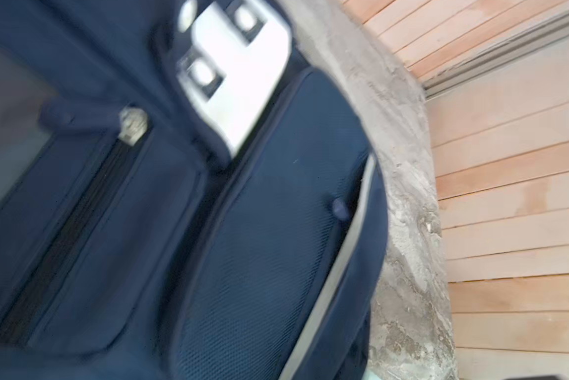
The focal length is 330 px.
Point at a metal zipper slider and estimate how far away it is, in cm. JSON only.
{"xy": [132, 116], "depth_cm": 16.5}
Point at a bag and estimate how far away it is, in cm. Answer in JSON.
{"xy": [112, 228], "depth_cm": 15.1}
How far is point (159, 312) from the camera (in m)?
0.17
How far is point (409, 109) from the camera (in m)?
0.70
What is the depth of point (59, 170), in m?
0.14
